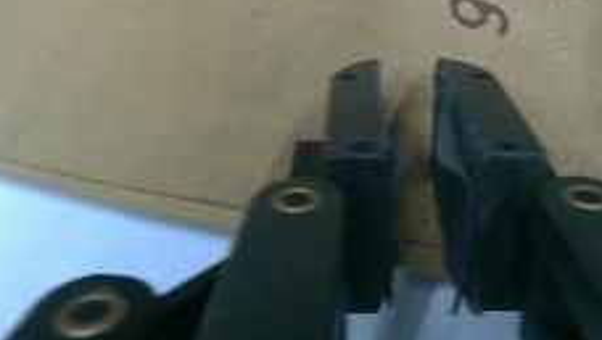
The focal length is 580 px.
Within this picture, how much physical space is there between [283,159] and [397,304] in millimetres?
33

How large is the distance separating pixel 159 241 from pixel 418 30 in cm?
6.3

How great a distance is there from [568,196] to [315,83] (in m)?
0.052

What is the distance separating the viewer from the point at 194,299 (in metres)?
0.070

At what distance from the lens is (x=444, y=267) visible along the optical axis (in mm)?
98

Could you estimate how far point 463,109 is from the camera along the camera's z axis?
0.284 feet

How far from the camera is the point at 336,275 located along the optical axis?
0.063 m

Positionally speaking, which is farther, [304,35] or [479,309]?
[304,35]

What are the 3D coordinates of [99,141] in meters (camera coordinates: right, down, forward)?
(-0.034, -0.005, 0.103)

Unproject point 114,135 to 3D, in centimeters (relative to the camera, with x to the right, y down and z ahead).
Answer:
(-3.2, -0.6, 10.4)

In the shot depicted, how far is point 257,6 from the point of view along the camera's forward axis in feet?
0.367

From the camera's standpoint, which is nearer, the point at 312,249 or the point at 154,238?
the point at 312,249

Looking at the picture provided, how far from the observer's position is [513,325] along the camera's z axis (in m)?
0.102

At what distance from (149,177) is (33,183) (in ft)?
0.084

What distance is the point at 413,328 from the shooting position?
0.338ft

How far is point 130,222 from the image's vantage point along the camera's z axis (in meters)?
0.111

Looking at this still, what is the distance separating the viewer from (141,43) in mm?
109

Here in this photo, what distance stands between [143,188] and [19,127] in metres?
0.025

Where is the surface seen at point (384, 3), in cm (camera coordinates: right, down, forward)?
(1.7, -3.3, 11.1)

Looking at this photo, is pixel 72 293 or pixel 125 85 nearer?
pixel 72 293
